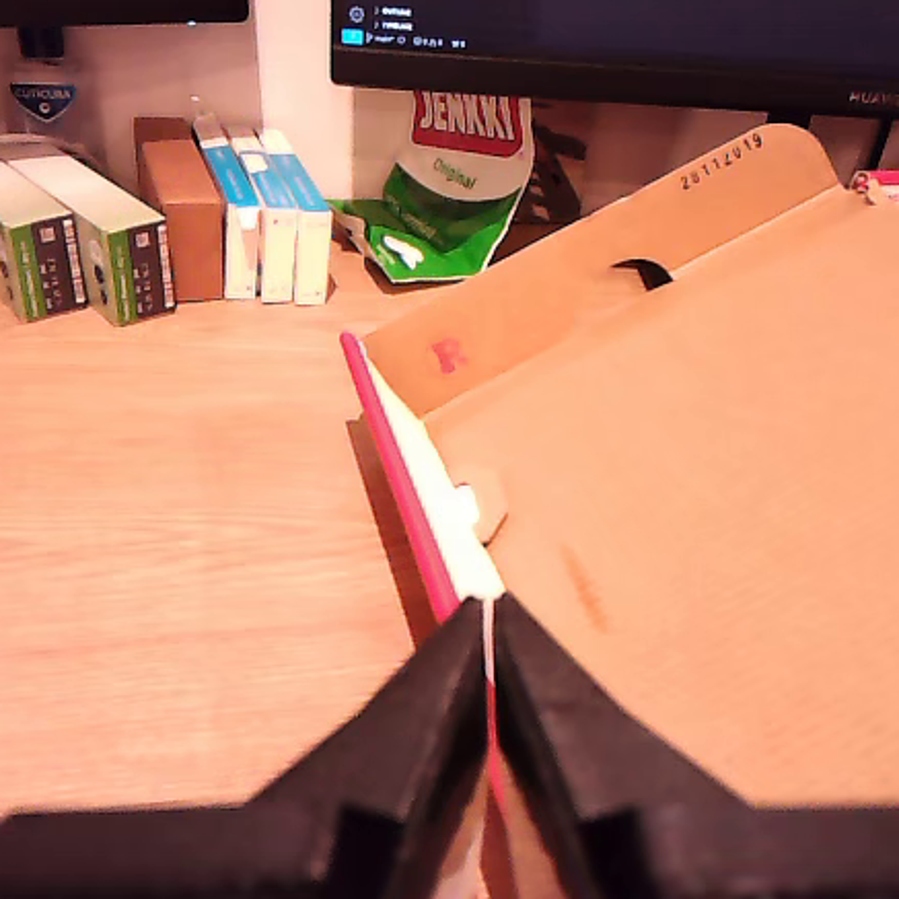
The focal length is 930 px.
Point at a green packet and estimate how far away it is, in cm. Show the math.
Pixel: (439, 221)
Opposite edges: (403, 147), (508, 227)
Span in pixels = sqrt((508 - 403)**2 + (227 - 147)**2) = 132 px
Actual span ~ 8.3 cm
Depth = focal length * actual span / span in pixels = 930 * 8.3 / 132 = 58.5 cm
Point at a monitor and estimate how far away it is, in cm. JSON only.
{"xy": [838, 15], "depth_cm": 46.5}
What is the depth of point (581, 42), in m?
0.462
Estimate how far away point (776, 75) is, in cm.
47.8
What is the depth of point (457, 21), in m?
0.453
